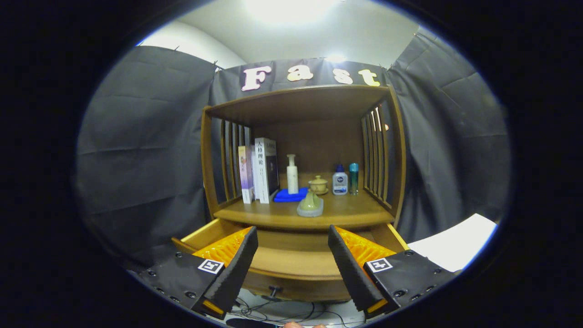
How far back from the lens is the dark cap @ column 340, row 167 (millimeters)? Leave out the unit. 576
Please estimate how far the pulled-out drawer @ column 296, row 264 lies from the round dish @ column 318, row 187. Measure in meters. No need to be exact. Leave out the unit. 0.36
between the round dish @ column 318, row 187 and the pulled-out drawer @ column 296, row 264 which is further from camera round dish
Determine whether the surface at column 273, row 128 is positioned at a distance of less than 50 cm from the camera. no
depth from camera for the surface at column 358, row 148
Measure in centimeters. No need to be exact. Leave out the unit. 63
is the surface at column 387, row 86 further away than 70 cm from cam no
